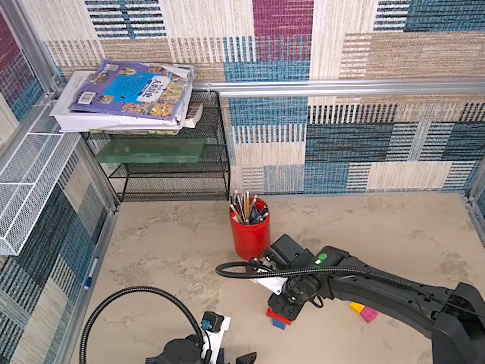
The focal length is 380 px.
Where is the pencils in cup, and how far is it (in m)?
(245, 208), 1.023 m
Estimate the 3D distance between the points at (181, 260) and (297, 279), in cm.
48.8
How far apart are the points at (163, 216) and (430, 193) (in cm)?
87.7
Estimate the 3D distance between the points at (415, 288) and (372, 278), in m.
0.07
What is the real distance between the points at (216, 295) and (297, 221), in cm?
34.3
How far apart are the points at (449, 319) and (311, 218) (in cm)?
72.0
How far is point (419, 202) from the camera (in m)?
1.23
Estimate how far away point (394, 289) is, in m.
0.56
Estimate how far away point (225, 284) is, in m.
1.03
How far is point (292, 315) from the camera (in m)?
0.78
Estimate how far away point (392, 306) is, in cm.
55.3
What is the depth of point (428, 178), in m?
1.24
